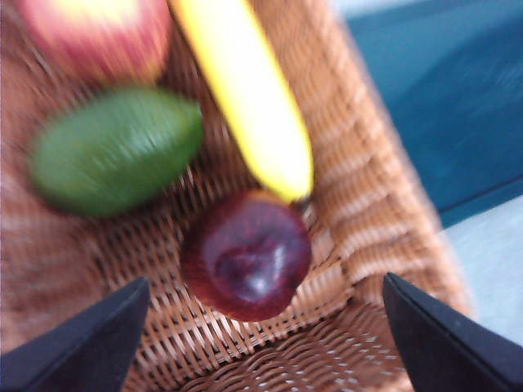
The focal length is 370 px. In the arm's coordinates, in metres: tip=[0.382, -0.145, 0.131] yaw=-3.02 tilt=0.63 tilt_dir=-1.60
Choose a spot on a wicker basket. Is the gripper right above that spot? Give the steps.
Wicker basket: at (359, 205)
Going straight down, the gripper lands at: (261, 287)
Offset right in the picture ≈ 0.057 m
Offset up in the picture ≈ 0.043 m
Picture right, in the arm's axes = (cos(yaw), sin(yaw)) = (cos(-3.02), sin(-3.02)) = (-0.993, -0.121)
Picture up, in the arm's axes = (-sin(yaw), cos(yaw)) = (0.121, -0.993)
Move = offset right × picture right + offset up × picture up = 0.057 × (-0.993, -0.121) + 0.043 × (0.121, -0.993) = (-0.051, -0.050) m
New position = tip + move = (0.382, -0.145) + (-0.051, -0.050) = (0.331, -0.195) m
Distance to move = √((-0.051)² + (-0.050)²) = 0.071 m
Lined up (within 0.02 m)? 0.071 ≥ 0.02, so no
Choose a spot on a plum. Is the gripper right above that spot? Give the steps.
Plum: at (247, 256)
Going straight down, the gripper lands at: (261, 287)
Offset right in the picture ≈ -0.005 m
Offset up in the picture ≈ 0.014 m
Picture right, in the arm's axes = (cos(yaw), sin(yaw)) = (cos(-3.02), sin(-3.02)) = (-0.993, -0.121)
Picture up, in the arm's axes = (-sin(yaw), cos(yaw)) = (0.121, -0.993)
Move = offset right × picture right + offset up × picture up = -0.005 × (-0.993, -0.121) + 0.014 × (0.121, -0.993) = (0.007, -0.013) m
New position = tip + move = (0.382, -0.145) + (0.007, -0.013) = (0.389, -0.158) m
Distance to move = √(0.007² + (-0.013)²) = 0.015 m
Lined up (within 0.02 m)? 0.015 < 0.02, so yes
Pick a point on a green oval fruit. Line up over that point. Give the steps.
Green oval fruit: at (115, 150)
Going straight down, the gripper lands at: (261, 287)
Offset right in the picture ≈ -0.065 m
Offset up in the picture ≈ 0.060 m
Picture right, in the arm's axes = (cos(yaw), sin(yaw)) = (cos(-3.02), sin(-3.02)) = (-0.993, -0.121)
Picture up, in the arm's axes = (-sin(yaw), cos(yaw)) = (0.121, -0.993)
Move = offset right × picture right + offset up × picture up = -0.065 × (-0.993, -0.121) + 0.060 × (0.121, -0.993) = (0.072, -0.052) m
New position = tip + move = (0.382, -0.145) + (0.072, -0.052) = (0.454, -0.197) m
Distance to move = √(0.072² + (-0.052)²) = 0.089 m
Already lined up (within 0.02 m)? 0.089 ≥ 0.02, so no
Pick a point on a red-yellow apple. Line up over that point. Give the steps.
Red-yellow apple: at (99, 33)
Going straight down, the gripper lands at: (261, 287)
Offset right in the picture ≈ -0.074 m
Offset up in the picture ≈ 0.113 m
Picture right, in the arm's axes = (cos(yaw), sin(yaw)) = (cos(-3.02), sin(-3.02)) = (-0.993, -0.121)
Picture up, in the arm's axes = (-sin(yaw), cos(yaw)) = (0.121, -0.993)
Move = offset right × picture right + offset up × picture up = -0.074 × (-0.993, -0.121) + 0.113 × (0.121, -0.993) = (0.087, -0.103) m
New position = tip + move = (0.382, -0.145) + (0.087, -0.103) = (0.469, -0.248) m
Distance to move = √(0.087² + (-0.103)²) = 0.135 m
Already lined up (within 0.02 m)? 0.135 ≥ 0.02, so no
